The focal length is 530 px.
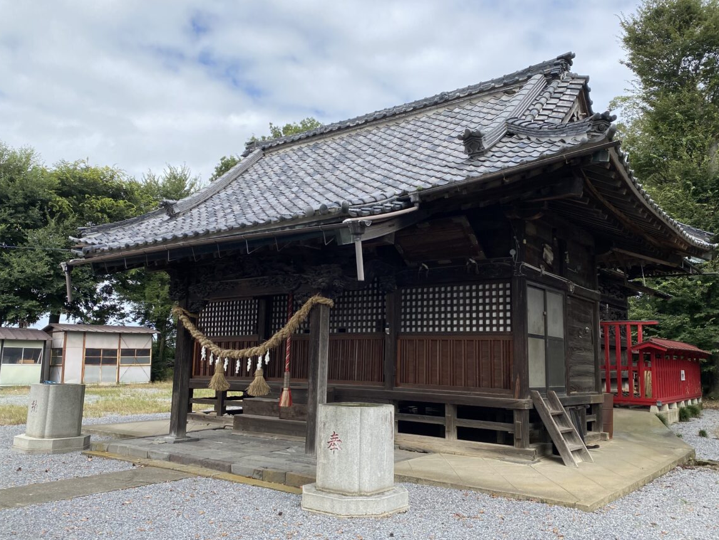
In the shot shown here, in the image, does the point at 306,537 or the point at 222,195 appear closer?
the point at 306,537

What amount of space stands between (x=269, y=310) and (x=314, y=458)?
3.60 m

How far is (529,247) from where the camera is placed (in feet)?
24.7

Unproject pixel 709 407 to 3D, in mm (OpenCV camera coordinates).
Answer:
(11704, 4578, 17440)

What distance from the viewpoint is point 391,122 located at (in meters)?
11.1

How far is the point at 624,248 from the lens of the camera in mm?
9580

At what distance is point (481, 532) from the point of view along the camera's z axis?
14.1ft

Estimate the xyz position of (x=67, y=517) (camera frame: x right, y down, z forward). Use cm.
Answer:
(-261, 221, 481)

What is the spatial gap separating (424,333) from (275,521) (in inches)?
154

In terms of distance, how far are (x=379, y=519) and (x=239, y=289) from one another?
14.0 feet

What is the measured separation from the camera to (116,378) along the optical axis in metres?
27.8

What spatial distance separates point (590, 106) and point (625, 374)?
7950mm

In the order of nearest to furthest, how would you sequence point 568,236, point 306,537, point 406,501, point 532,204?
point 306,537 < point 406,501 < point 532,204 < point 568,236

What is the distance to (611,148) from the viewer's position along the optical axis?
18.0 feet

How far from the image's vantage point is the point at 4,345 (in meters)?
25.2

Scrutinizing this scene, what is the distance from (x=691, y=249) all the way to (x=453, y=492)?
234 inches

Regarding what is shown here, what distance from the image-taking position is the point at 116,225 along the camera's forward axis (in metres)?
10.2

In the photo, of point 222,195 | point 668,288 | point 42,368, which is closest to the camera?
point 222,195

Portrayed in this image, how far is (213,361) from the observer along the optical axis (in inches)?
418

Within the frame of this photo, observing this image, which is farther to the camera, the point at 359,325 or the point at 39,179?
the point at 39,179

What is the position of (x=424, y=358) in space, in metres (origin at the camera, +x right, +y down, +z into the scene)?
(0.96, 1.31, 7.85)

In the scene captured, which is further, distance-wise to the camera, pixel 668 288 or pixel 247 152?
pixel 668 288

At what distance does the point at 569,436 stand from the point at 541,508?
8.57 feet
